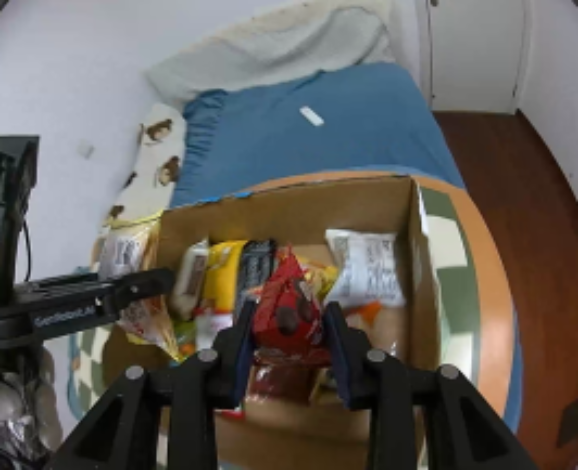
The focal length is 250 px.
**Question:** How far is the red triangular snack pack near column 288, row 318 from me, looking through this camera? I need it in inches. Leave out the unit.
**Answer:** 3.9

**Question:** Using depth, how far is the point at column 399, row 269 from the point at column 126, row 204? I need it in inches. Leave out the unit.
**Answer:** 48.3

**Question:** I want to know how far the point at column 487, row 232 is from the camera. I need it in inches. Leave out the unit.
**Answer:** 9.6

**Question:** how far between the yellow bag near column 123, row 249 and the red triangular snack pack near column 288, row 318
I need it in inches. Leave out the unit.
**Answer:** 5.4

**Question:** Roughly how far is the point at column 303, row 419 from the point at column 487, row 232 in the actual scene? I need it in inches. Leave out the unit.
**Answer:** 12.4

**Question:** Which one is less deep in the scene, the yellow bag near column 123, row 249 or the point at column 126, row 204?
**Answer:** yellow bag near column 123, row 249

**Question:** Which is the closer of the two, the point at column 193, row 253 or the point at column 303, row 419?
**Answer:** point at column 303, row 419

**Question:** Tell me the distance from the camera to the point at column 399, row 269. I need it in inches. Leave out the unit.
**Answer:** 9.9

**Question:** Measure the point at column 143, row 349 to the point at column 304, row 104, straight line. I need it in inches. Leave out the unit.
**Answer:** 45.4

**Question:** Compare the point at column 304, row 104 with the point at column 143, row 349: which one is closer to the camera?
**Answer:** point at column 143, row 349

